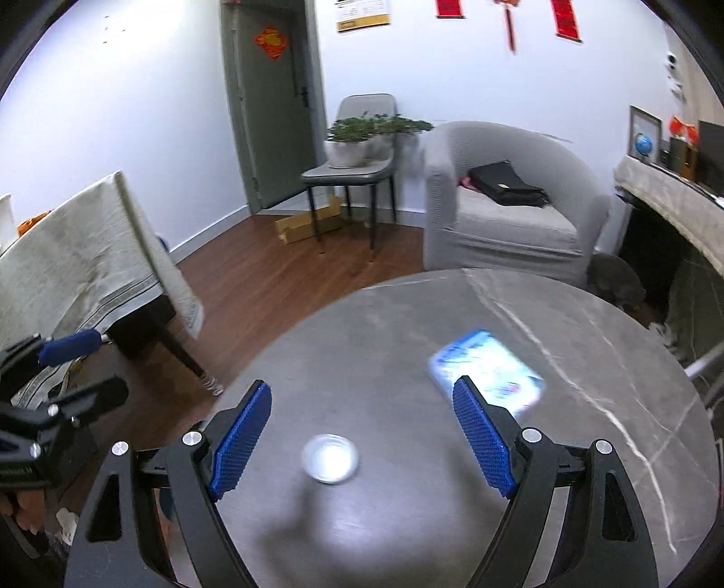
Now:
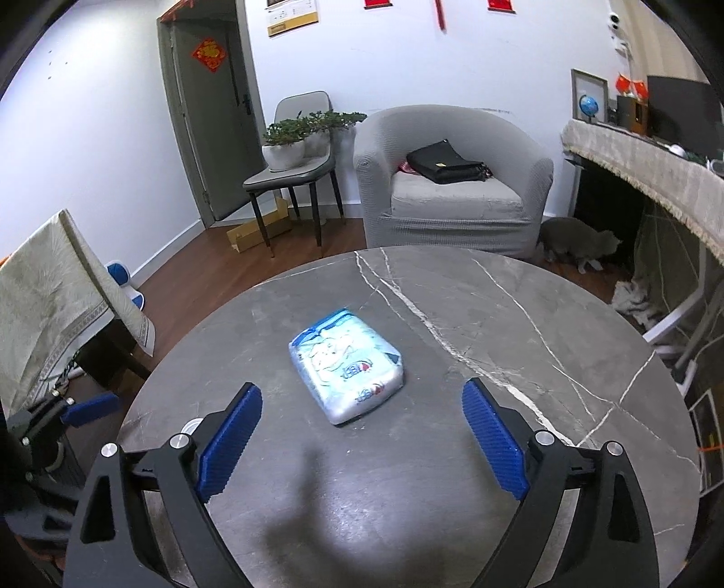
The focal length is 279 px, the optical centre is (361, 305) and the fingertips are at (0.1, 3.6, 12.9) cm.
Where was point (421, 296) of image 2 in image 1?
[533, 324]
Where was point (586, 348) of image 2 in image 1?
[654, 385]
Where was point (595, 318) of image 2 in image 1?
[658, 359]
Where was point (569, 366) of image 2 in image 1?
[645, 399]
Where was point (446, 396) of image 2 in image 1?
[565, 418]
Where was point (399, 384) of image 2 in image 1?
[535, 405]
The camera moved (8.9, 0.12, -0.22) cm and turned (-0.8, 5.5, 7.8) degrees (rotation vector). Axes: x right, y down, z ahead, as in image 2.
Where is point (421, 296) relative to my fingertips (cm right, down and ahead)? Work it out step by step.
Same point in image 1: (533, 324)
Lens distortion: too large to triangulate
Estimated depth ≈ 24.3 cm
Right of the camera = (x − centre x) × depth ÷ focal length = (421 − 361) × 24.3 ÷ 279 = 5.2 cm
Down from the camera = (y − centre y) × depth ÷ focal length = (296 − 305) × 24.3 ÷ 279 = -0.8 cm
From the fingertips = (right, down, depth) − fingertips = (5.2, -0.8, 24.3) − (0.1, 3.6, 12.9) = (5.1, -4.4, 11.4) cm
If I closed now, would that point be between the fingertips? no
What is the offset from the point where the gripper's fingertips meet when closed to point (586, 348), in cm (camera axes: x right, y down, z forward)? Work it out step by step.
Same point in image 1: (654, 385)
Lens distortion: too large to triangulate
Estimated depth ≈ 16.9 cm
Right of the camera ≈ 18.3 cm
Down from the camera ≈ 3.5 cm
From the fingertips = (right, down, depth) − fingertips = (18.3, 3.5, 16.9) − (0.1, 3.6, 12.9) = (18.2, -0.1, 4.0) cm
If I closed now, would that point be between the fingertips? no
